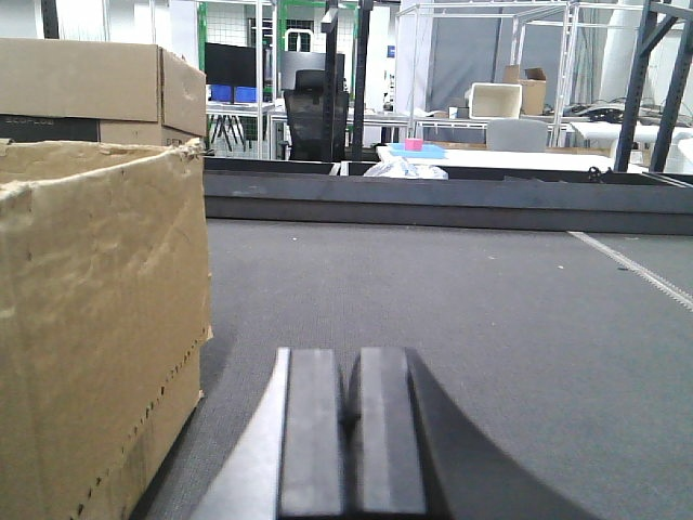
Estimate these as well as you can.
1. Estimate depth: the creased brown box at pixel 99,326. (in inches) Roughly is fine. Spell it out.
Ten inches.
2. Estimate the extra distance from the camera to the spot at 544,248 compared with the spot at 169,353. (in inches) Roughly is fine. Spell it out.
Twenty-one inches.
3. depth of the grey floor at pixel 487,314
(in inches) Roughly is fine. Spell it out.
Twenty-four inches.
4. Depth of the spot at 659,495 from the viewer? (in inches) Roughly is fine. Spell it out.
Thirteen inches.
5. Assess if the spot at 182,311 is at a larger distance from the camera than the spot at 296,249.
No.
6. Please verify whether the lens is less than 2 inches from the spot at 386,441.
No.
